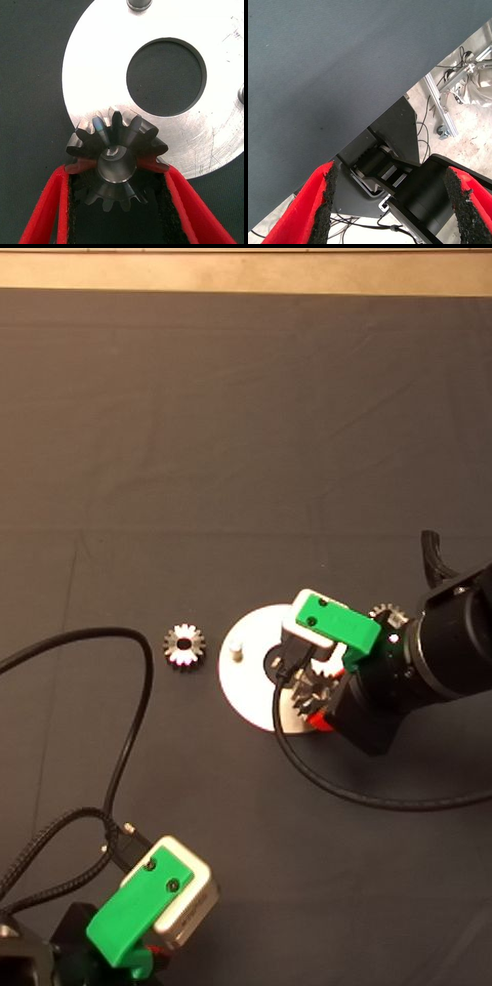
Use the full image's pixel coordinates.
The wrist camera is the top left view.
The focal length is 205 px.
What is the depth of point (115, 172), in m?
0.09
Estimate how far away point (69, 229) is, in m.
0.06
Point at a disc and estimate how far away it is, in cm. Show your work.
Position in the image: (84, 91)
Edge pixels: (62, 84), (241, 84)
Apparent size = 241 - 62 = 179 px
Actual size ≈ 11.9 cm
Depth = focal length * actual size / apparent size = 205 * 11.9 / 179 = 13.6 cm
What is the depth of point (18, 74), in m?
0.15
